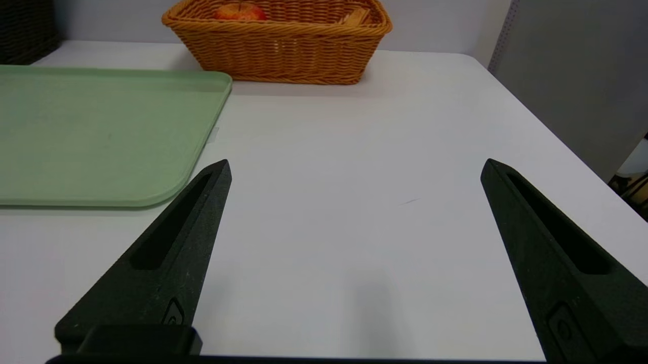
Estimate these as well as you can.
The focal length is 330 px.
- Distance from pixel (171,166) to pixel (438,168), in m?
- It comes to 0.258 meters.
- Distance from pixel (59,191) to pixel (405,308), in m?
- It comes to 0.295 meters.
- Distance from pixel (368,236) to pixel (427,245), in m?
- It comes to 0.045 meters.
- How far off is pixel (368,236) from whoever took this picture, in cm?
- I'd say 25.5 centimeters.
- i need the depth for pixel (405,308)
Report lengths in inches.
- I'd say 8.3 inches.
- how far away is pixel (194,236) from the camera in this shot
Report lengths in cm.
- Estimated at 8.6 centimeters.
